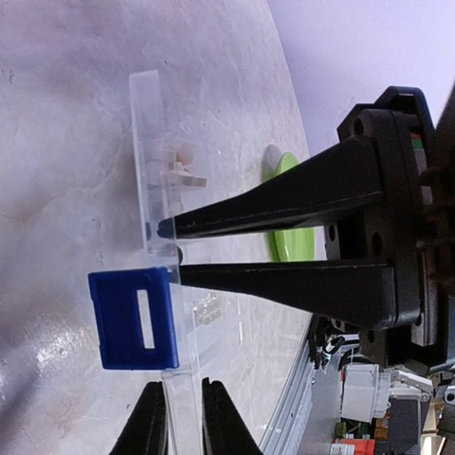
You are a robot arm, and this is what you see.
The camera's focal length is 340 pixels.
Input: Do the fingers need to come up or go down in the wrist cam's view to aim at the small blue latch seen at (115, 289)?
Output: up
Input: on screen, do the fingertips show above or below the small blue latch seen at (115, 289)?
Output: below
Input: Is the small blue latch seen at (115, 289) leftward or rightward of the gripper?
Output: left
